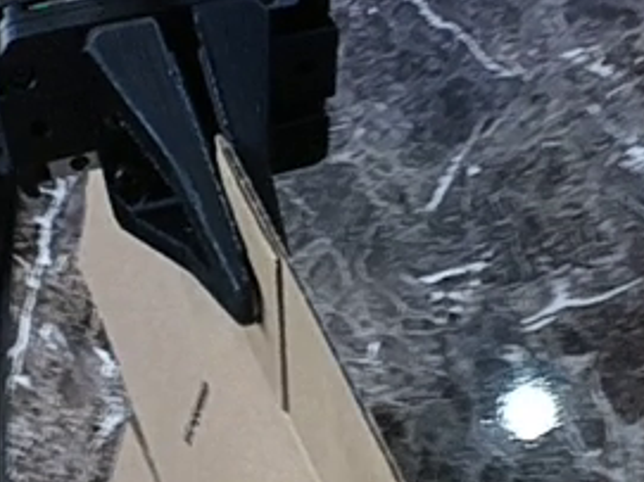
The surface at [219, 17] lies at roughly 20.4 centimetres from the camera.
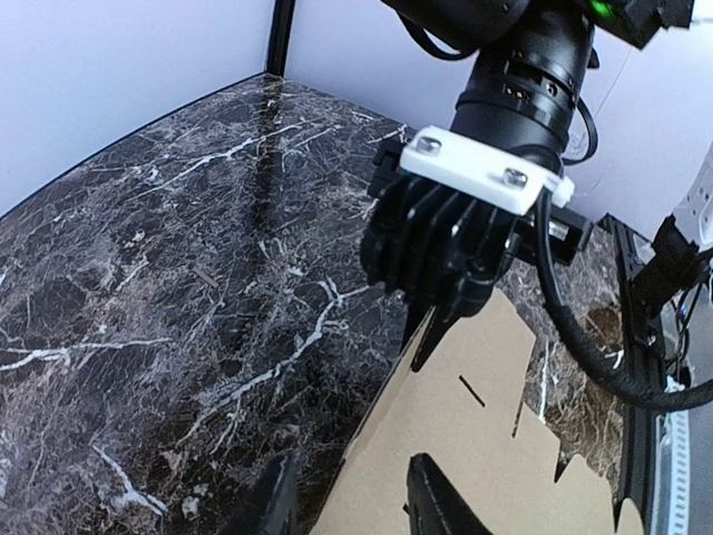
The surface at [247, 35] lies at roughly 59.7 centimetres from the camera.
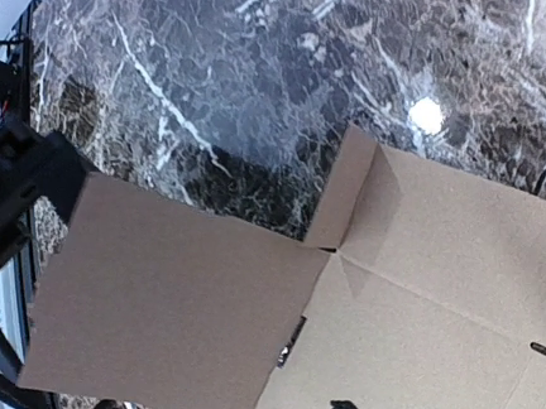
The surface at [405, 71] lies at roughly 21.8 centimetres from the camera.
